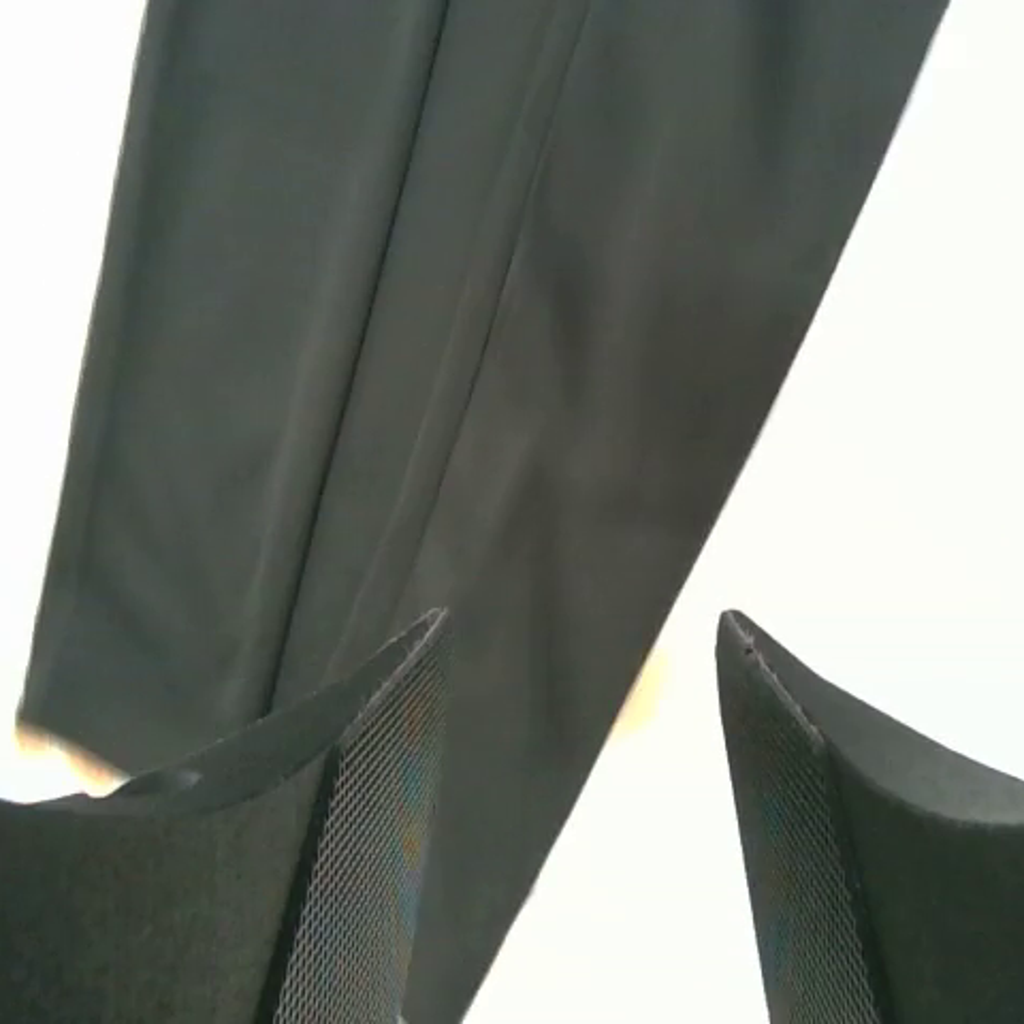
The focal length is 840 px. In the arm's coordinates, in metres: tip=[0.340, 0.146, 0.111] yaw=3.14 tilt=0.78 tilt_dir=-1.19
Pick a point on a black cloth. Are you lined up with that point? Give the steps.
Black cloth: pixel (466, 272)
Going straight down, the gripper lands at: (705, 536)
Error right in the image: about -0.073 m
Error up in the image: about 0.076 m
Image right, in the arm's axes = (cos(yaw), sin(yaw)) = (cos(3.14), sin(3.14)) = (-1.000, 0.002)
Image up, in the arm's axes = (-sin(yaw), cos(yaw)) = (-0.002, -1.000)
Move = error right * image right + error up * image up = -0.073 * (-1.000, 0.002) + 0.076 * (-0.002, -1.000) = (0.073, -0.076) m
New position = tip + move = (0.340, 0.146) + (0.073, -0.076) = (0.413, 0.070) m
Distance to move = sqrt(0.073^2 + (-0.076)^2) = 0.105 m
Lined up (within 0.02 m)? 0.105 >= 0.02, so no
